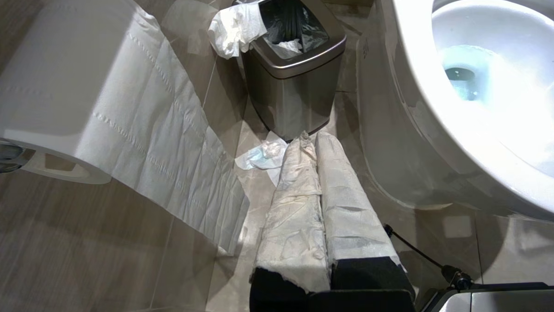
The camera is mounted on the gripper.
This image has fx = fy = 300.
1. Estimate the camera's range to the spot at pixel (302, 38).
0.716 m.
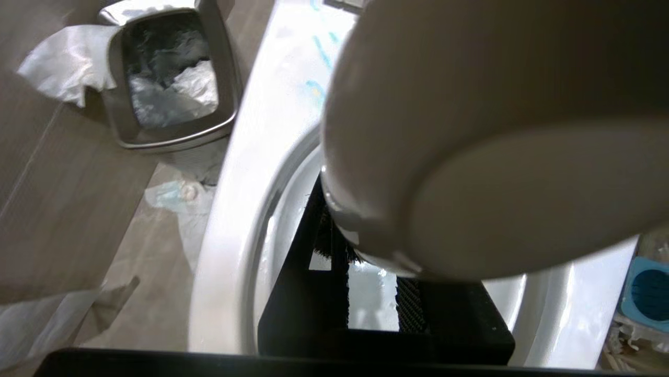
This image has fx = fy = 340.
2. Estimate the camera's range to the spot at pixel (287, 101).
0.322 m.
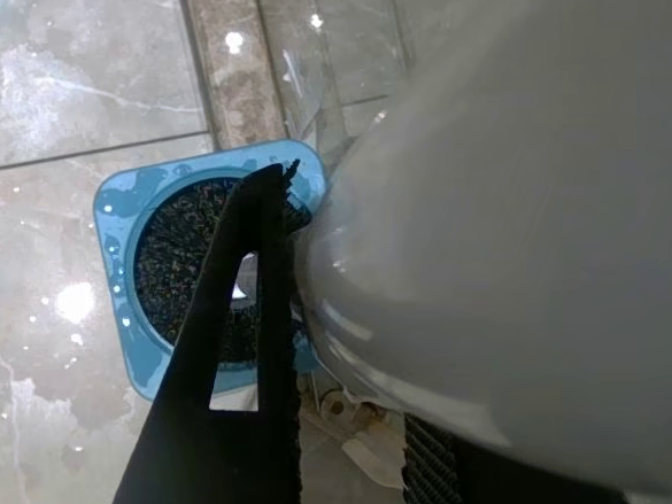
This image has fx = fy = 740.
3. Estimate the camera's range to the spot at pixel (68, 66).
0.472 m.
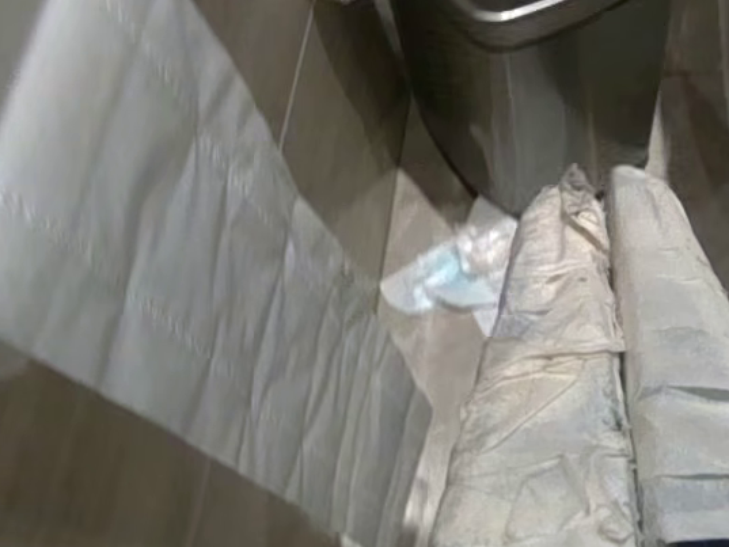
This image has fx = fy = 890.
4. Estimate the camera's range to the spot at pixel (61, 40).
0.198 m.
